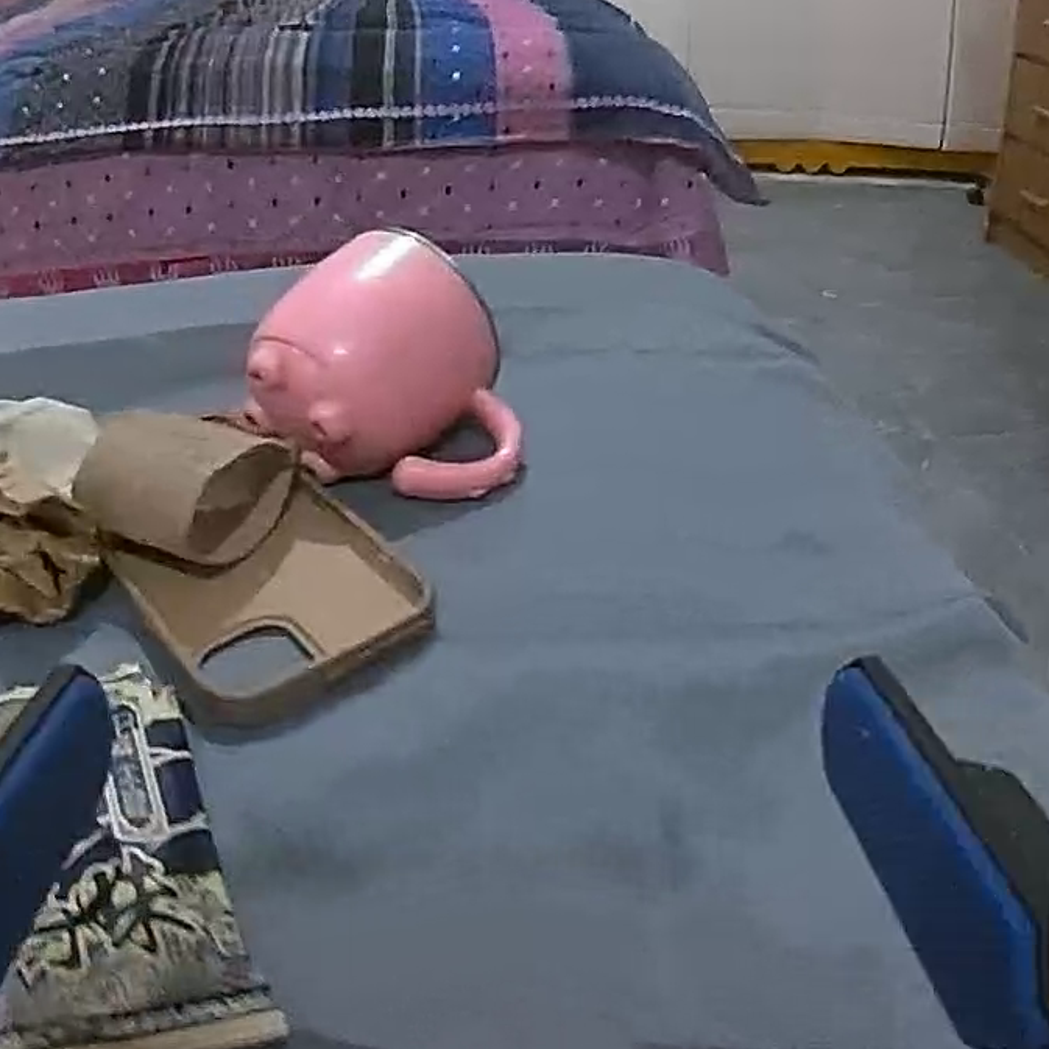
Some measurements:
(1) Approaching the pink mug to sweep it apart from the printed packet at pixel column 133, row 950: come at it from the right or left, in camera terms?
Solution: Left
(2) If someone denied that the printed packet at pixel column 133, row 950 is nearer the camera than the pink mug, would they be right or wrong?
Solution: Wrong
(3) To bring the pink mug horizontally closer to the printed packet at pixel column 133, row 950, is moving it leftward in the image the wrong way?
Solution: No
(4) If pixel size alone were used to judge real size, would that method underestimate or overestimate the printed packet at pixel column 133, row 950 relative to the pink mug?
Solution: Overestimate
